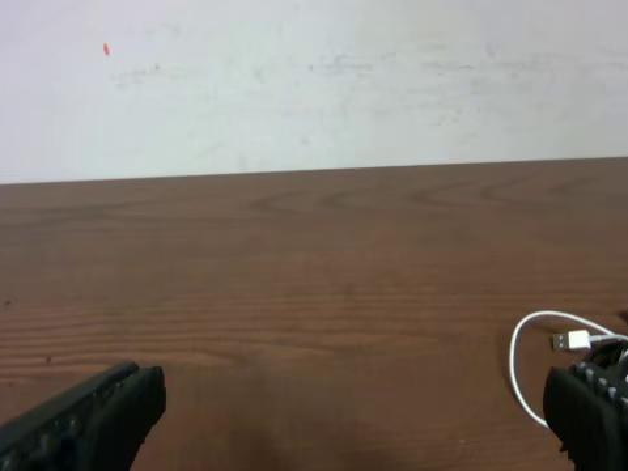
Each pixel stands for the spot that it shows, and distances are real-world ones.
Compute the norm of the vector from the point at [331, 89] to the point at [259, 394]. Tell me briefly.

Around 0.409 m.

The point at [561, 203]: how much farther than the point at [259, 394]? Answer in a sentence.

It's 0.212 m farther away.

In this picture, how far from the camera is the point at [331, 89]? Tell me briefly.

About 0.563 m from the camera.

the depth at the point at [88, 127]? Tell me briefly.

About 0.578 m.

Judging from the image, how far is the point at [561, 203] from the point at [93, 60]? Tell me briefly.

About 0.603 m.

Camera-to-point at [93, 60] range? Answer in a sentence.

The camera is 0.539 m from the point at [93, 60].

